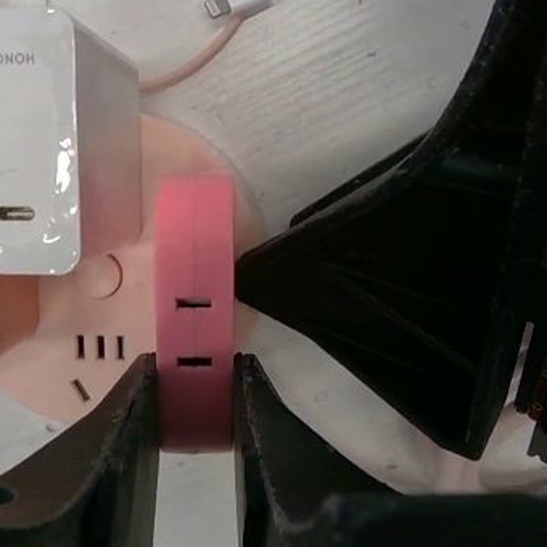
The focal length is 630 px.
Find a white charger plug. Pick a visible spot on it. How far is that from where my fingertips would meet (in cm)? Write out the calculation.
Where the fingertips would meet: at (200, 364), depth ≈ 14.8 cm
White charger plug: at (41, 94), depth ≈ 12.6 cm
Forward = object depth − fingertip depth = 12.6 − 14.8 = -2.2 cm
Right of the fingertips ≈ -3.1 cm
Down from the fingertips ≈ -5.8 cm
Straight-line distance = √(forward² + right² + down²) = √((-2.2)² + (-3.1)² + (-5.8)²) = 6.9 cm
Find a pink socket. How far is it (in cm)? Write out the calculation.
Pixel: (195, 300)
Opposite edges: (194, 176), (194, 452)
Size in the image = 452 − 176 = 276 px
Actual size ≈ 5.9 cm
Distance from the camera = focal length × actual size / size in the image = 630 × 5.9 / 276 = 13.5 cm
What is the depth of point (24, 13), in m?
0.12
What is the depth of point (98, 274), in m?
0.18
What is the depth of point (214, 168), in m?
0.19
